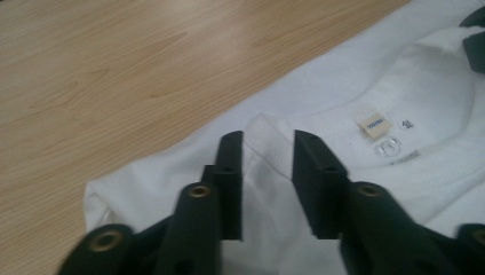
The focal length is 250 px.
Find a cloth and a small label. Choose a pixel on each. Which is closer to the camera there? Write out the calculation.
Cloth: pixel (395, 73), depth ≈ 16.3 cm
Small label: pixel (376, 125), depth ≈ 13.6 cm
Compare the depths: 13.6 < 16.3
Closer to the camera: small label
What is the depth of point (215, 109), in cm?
17.1
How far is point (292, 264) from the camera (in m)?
0.094
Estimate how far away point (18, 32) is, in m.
0.237
